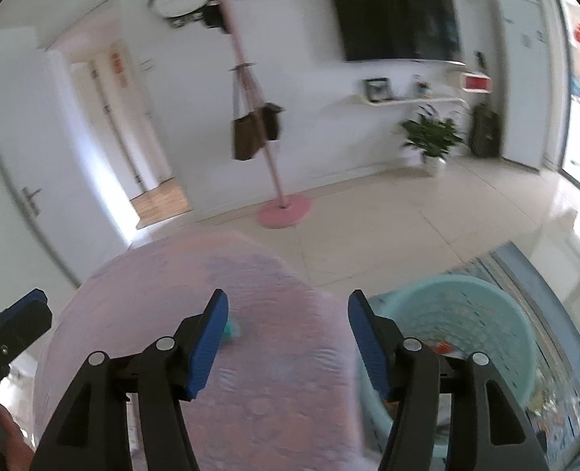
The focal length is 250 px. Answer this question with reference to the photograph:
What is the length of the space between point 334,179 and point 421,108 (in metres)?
0.933

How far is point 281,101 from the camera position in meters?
1.460

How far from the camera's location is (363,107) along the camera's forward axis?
154.3cm

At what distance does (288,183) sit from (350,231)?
0.660m

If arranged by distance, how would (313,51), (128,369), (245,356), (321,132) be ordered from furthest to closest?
(321,132) > (313,51) > (245,356) > (128,369)

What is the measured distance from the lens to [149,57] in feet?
3.644

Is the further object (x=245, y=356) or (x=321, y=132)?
(x=321, y=132)

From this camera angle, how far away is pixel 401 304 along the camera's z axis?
32.8 centimetres

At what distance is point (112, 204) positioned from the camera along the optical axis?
1.835 m

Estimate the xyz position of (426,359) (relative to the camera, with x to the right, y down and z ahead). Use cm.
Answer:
(4.3, 3.9, 6.3)

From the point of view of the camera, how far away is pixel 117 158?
8.183ft

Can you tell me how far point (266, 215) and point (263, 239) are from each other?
0.747ft

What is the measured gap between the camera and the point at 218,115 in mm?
1452

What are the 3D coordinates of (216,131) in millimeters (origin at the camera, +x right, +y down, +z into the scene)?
(-496, -696, 1520)

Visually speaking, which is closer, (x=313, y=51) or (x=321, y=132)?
(x=313, y=51)

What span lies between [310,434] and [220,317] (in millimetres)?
152

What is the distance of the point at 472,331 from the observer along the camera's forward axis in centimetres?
32.7

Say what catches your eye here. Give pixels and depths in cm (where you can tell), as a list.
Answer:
- patterned rug (573,377)
- teal packet (232,331): 25.6 cm
- light teal trash basket (472,308): 31.5 cm
